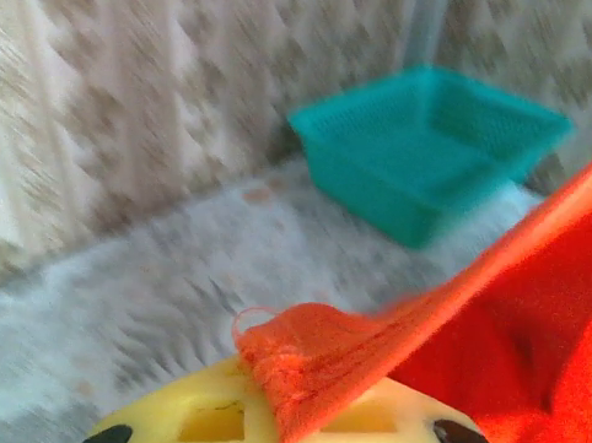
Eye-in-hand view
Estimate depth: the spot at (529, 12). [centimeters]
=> Around 68.5 cm
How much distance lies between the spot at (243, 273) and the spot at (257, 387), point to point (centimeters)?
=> Around 48.7 cm
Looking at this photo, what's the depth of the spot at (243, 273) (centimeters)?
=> Around 55.8 cm
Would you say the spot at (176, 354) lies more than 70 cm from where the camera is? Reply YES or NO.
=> NO
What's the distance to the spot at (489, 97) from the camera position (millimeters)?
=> Around 763 mm
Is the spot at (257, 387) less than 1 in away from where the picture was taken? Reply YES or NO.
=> NO
